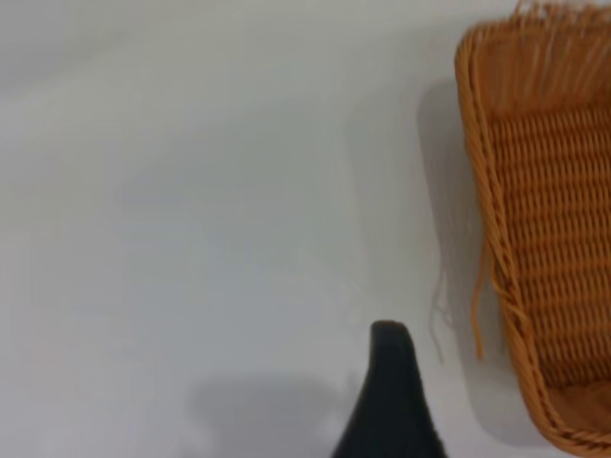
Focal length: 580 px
Let me know the depth of pixel [436, 191]. Tell me briefly.
=> The depth is 19.7 inches.
Which sits further from the lens, pixel [26, 339] or pixel [1, 44]? Tell me briefly.
=> Pixel [1, 44] is deeper.
What's the range from the camera to the brown basket at [554, 219]? Tell me briefly.
=> Roughly 18.8 inches.
From this vantage point, how far off is pixel [367, 230]? Tell me briefly.
=> I'd estimate 19.2 inches.
nearer the camera? pixel [356, 130] or pixel [114, 372]
Tell me briefly.
=> I'd say pixel [114, 372].
